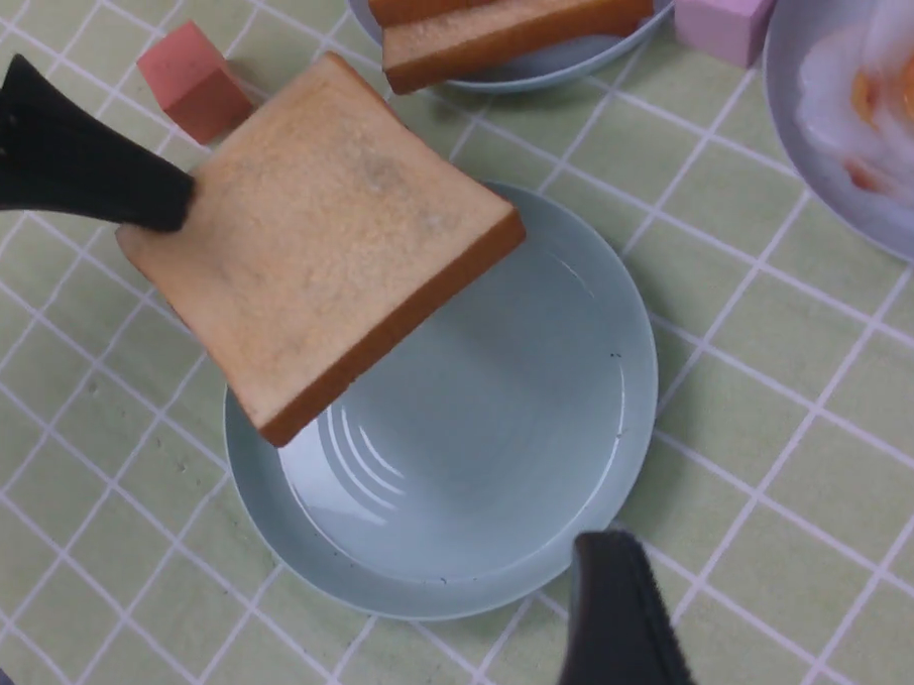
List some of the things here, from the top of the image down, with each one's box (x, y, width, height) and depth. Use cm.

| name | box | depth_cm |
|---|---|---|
| light blue plate | [347, 0, 326, 94] | 41.0 |
| red block | [137, 21, 116, 123] | 44.2 |
| light blue plate | [225, 184, 433, 435] | 38.3 |

